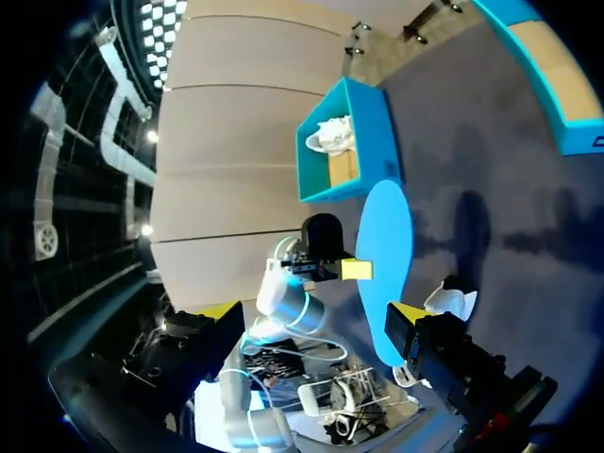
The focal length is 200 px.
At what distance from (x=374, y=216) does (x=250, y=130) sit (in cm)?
178.2

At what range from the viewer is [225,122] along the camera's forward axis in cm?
146.4

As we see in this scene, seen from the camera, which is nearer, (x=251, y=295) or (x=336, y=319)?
(x=336, y=319)

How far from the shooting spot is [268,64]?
1.34 meters

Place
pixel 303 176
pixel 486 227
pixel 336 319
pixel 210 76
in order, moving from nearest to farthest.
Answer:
pixel 486 227 → pixel 303 176 → pixel 336 319 → pixel 210 76

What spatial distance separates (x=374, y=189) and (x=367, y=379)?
2.35 m

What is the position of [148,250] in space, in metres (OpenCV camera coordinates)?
(-4.664, 0.515, 4.090)

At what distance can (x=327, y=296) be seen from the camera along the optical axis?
918 millimetres

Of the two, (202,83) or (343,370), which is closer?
(202,83)

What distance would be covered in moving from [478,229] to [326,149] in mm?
523

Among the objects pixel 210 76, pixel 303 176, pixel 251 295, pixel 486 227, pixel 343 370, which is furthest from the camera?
pixel 343 370

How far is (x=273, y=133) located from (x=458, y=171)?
176.0 centimetres

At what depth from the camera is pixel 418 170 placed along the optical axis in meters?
0.42

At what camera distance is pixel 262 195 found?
1740 mm

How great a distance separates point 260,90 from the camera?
146.5cm

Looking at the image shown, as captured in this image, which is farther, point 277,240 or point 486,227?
point 277,240

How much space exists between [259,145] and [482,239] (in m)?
1.85

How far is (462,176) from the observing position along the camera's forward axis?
1.023ft

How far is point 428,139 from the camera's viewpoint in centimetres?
37.1

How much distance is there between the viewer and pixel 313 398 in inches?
60.74

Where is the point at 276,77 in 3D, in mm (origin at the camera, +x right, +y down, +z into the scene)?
(-377, -1473, 1450)

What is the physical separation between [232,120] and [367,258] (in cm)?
182.5

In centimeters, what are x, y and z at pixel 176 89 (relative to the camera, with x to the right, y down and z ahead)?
(-124.5, -128.5, 109.8)
